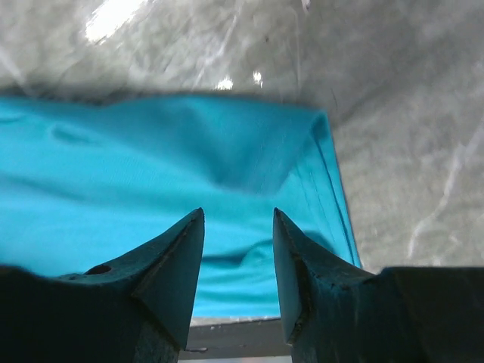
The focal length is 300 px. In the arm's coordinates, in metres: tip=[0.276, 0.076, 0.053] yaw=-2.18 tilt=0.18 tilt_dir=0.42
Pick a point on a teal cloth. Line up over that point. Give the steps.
Teal cloth: at (96, 179)
Where the gripper would land: (249, 168)
Offset right in the picture ≈ -0.110 m
Offset up in the picture ≈ -0.026 m
Picture right, in the arm's axes = (cos(yaw), sin(yaw)) = (cos(-2.18), sin(-2.18)) = (-0.572, -0.820)
Picture up, in the arm's axes = (-sin(yaw), cos(yaw)) = (0.820, -0.572)
Move = offset right × picture right + offset up × picture up = -0.110 × (-0.572, -0.820) + (-0.026) × (0.820, -0.572) = (0.042, 0.105) m
New position = tip + move = (0.276, 0.076) + (0.042, 0.105) = (0.318, 0.181) m
Distance to move = √(0.042² + 0.105²) = 0.113 m
Lined up before the move (within 0.02 m)? 0.113 ≥ 0.02, so no
